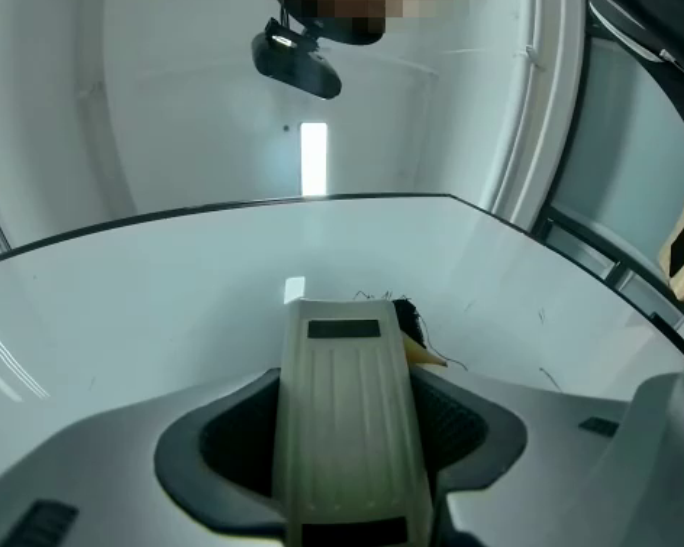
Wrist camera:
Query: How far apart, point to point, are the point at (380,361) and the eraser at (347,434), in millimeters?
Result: I get 38 mm.
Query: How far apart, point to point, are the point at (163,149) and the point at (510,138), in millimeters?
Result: I get 2583 mm.
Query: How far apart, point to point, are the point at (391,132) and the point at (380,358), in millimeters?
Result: I get 2585 mm.
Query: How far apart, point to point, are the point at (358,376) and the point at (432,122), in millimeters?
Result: I get 2844 mm.
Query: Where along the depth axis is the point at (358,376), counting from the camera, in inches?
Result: 3.9 in or so.
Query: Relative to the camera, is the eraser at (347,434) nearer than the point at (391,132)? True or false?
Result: True
